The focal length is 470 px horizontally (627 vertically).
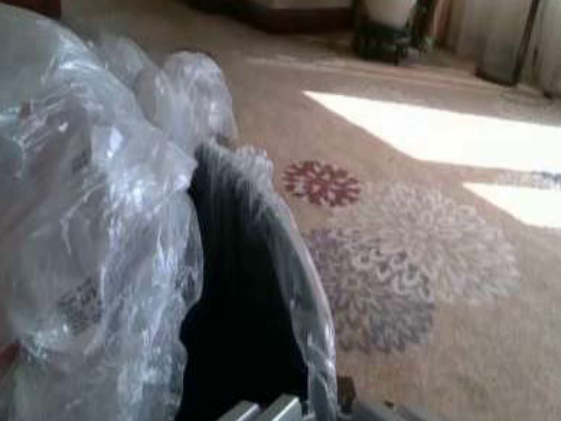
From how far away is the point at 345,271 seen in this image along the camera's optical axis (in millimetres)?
937

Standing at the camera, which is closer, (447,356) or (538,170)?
(447,356)

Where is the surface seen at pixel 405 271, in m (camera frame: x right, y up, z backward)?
(0.259, -0.096, -0.960)

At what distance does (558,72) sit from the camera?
7.452 ft

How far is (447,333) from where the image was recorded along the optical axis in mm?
824

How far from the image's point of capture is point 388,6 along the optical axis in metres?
2.241

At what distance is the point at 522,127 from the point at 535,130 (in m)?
0.051

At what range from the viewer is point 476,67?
2.434 metres

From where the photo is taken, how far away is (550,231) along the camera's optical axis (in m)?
1.162

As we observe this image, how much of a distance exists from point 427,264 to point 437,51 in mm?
1926

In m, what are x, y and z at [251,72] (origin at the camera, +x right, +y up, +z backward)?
(-0.113, 0.409, -1.897)

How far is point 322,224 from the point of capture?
1.074m

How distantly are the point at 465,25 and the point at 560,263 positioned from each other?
73.29 inches

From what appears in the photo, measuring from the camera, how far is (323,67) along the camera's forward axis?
2.100 metres

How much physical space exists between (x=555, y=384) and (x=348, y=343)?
1.139 feet

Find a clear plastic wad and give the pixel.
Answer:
(3,241)

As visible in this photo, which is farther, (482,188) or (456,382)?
(482,188)

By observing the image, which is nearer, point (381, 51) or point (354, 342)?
point (354, 342)
